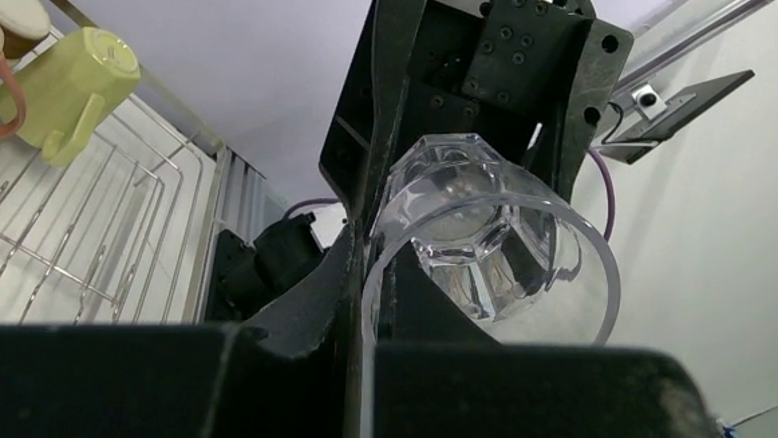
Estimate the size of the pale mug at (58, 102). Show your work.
Physical span ≈ 12.6 cm
Edges: (24, 139), (118, 39)
Apparent span = √((118 − 24)² + (139 − 39)²) = 137 px
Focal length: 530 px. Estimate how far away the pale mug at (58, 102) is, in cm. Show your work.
Distance = focal length × physical span ÷ apparent span = 530 × 12.6 ÷ 137 = 48.7 cm
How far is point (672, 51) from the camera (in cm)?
88.2
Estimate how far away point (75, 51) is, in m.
0.464
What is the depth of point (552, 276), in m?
0.137
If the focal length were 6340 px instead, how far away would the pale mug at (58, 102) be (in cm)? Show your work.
Distance = focal length × physical span ÷ apparent span = 6340 × 12.6 ÷ 137 = 583.1 cm
